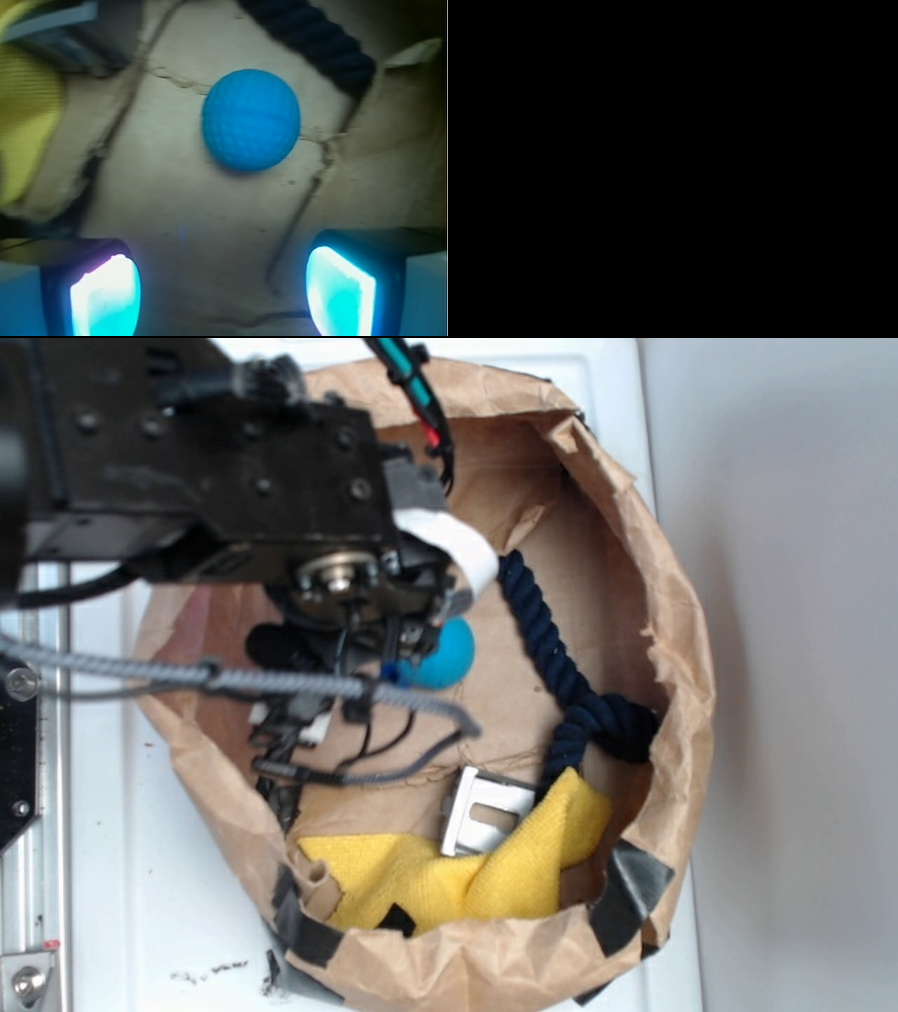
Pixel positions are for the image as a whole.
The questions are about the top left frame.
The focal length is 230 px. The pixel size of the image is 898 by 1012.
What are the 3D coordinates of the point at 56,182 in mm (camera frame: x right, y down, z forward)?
(-77, 6, 110)

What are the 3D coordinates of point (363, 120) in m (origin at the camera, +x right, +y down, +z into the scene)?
(0.069, -0.023, 0.102)

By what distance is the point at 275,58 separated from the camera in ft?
0.367

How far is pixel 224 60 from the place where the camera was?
11.3 centimetres

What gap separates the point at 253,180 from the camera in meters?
0.114

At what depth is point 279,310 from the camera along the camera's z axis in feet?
0.366

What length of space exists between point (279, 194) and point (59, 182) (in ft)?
0.355

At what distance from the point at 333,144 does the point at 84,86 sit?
124 mm

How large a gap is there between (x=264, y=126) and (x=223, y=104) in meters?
0.019

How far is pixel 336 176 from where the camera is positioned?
0.111 metres

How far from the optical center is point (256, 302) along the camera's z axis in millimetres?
112

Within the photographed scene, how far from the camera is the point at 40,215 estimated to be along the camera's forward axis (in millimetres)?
111

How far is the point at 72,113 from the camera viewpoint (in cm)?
11.1

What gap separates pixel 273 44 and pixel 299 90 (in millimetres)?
26
